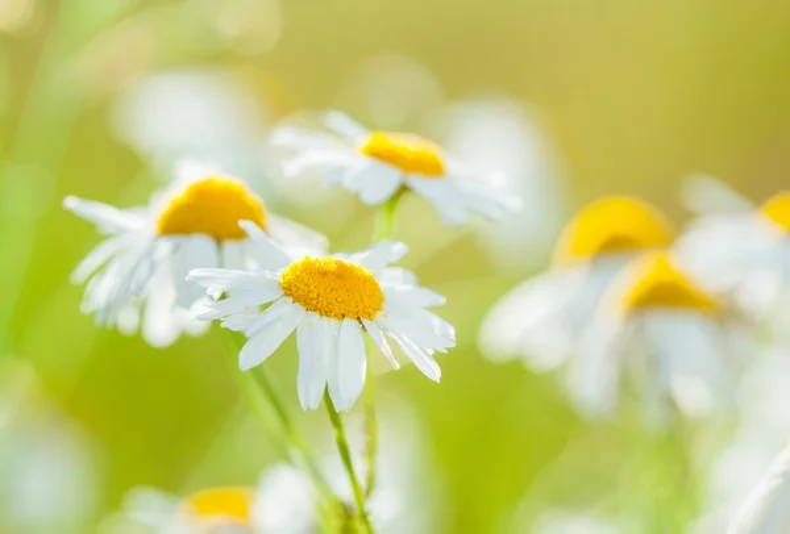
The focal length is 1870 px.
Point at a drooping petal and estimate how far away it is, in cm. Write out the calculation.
Pixel: (349, 364)
Edge pixels: (345, 411), (353, 320)
Apparent size = sqrt((353 - 345)**2 + (411 - 320)**2) = 91 px
True size ~ 1.2 cm
Depth = focal length * true size / apparent size = 1870 * 1.2 / 91 = 24.7 cm
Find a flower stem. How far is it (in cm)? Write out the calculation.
Pixel: (369, 392)
Edge pixels: (366, 495), (393, 195)
Apparent size = sqrt((393 - 366)**2 + (495 - 195)**2) = 301 px
True size ~ 4.7 cm
Depth = focal length * true size / apparent size = 1870 * 4.7 / 301 = 29.2 cm
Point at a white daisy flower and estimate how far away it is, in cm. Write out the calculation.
Pixel: (328, 313)
Edge pixels: (188, 276), (454, 334)
Apparent size = sqrt((454 - 188)**2 + (334 - 276)**2) = 272 px
True size ~ 3.6 cm
Depth = focal length * true size / apparent size = 1870 * 3.6 / 272 = 24.8 cm
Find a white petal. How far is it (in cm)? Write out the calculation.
Pixel: (314, 358)
Edge pixels: (310, 408), (316, 315)
Apparent size = sqrt((316 - 310)**2 + (408 - 315)**2) = 93 px
True size ~ 1.2 cm
Depth = focal length * true size / apparent size = 1870 * 1.2 / 93 = 24.1 cm
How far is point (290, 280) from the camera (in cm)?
25.1
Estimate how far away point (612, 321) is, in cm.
37.1
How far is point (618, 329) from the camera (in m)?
0.368
